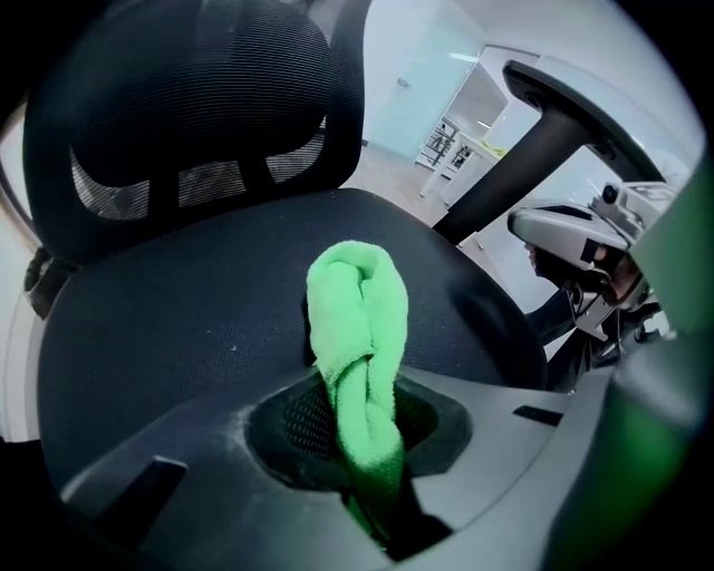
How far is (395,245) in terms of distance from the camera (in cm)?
18.5

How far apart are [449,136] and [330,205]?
138.92 inches

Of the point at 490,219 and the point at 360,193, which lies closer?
the point at 490,219

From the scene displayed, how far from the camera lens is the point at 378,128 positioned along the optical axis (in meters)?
1.832

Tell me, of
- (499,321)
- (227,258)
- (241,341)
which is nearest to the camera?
(241,341)

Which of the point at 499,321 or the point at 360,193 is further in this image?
the point at 360,193

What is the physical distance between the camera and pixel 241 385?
0.253ft

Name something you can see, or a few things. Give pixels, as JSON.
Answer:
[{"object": "twisted cloth", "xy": [355, 336]}, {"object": "seat", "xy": [157, 325]}]

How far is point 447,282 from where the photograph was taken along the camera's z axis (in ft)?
0.559

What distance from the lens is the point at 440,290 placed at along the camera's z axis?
16.0 cm

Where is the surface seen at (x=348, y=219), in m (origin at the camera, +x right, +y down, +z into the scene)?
(-0.011, -0.077, 0.199)

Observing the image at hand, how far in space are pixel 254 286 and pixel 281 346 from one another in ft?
0.169

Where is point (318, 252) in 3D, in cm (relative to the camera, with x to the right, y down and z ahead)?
(-3.6, -2.7, 15.3)

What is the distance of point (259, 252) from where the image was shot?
13.5 centimetres

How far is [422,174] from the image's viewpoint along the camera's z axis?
2.212m

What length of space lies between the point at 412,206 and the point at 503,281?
1.227m

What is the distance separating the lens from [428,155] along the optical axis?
2522mm

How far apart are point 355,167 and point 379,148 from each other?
2.557 metres
